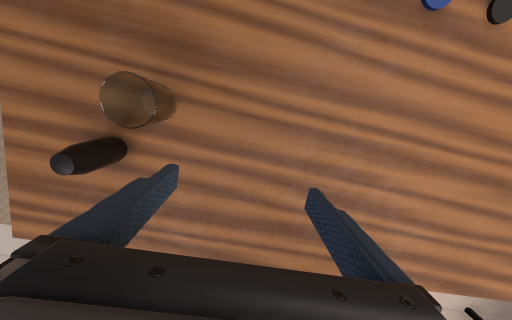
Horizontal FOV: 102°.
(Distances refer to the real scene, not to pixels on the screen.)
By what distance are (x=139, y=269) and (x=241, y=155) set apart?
337mm

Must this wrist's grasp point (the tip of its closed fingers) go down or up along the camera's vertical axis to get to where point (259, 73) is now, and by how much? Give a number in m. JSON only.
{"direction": "up", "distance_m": 0.179}

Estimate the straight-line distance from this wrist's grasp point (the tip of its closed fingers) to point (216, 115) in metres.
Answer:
0.21

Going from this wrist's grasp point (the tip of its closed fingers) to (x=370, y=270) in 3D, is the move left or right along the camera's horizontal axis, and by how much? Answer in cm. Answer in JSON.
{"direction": "right", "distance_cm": 7.0}

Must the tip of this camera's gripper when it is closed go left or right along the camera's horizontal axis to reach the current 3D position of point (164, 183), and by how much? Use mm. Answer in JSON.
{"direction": "left", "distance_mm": 60}

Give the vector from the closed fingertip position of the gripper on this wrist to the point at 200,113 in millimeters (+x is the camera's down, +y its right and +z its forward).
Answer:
(-111, -89, 169)

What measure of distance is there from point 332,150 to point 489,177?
34.5 centimetres

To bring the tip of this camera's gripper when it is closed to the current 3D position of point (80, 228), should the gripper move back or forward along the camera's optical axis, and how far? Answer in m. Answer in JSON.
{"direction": "back", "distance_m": 0.117}

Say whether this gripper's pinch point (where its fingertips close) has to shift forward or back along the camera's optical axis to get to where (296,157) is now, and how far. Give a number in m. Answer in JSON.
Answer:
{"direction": "forward", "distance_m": 0.197}

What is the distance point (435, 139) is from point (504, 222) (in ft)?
0.90

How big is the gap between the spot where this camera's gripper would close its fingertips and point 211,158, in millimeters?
206

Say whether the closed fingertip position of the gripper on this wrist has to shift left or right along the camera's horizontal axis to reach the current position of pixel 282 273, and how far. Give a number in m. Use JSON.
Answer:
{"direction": "right", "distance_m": 0.021}

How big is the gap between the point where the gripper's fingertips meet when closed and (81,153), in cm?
24.4

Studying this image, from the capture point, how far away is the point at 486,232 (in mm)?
467

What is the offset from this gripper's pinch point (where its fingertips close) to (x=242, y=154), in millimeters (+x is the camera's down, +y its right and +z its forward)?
(-38, -14, 191)

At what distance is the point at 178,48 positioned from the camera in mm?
348

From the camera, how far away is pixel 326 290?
0.07 metres

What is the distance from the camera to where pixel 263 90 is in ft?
1.22

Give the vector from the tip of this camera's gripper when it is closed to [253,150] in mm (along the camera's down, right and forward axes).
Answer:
(-45, 7, 190)

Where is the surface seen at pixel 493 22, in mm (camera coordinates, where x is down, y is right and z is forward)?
(-237, 409, 358)
